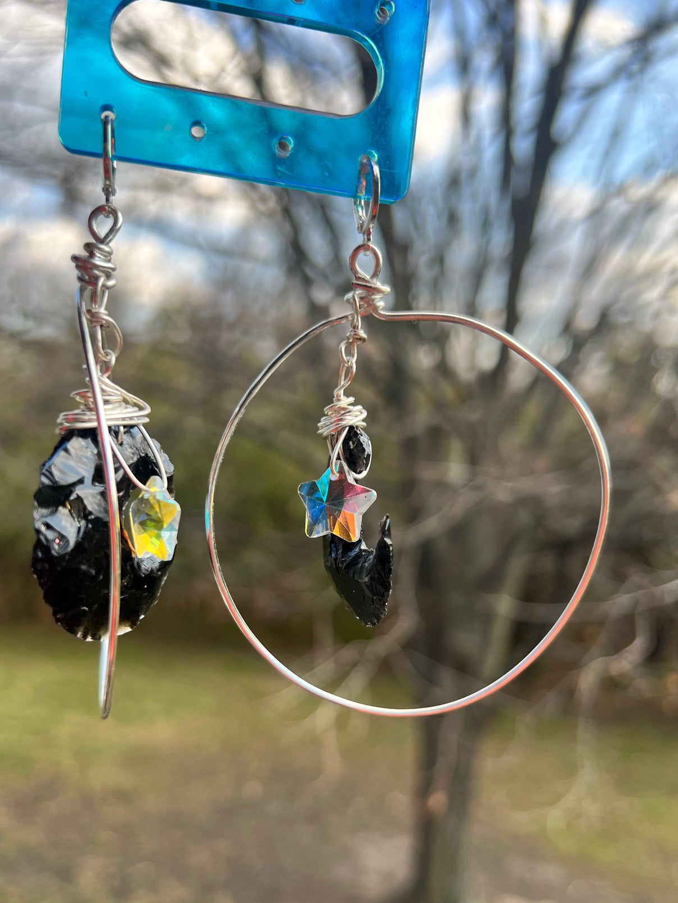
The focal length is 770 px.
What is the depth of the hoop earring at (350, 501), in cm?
10.0
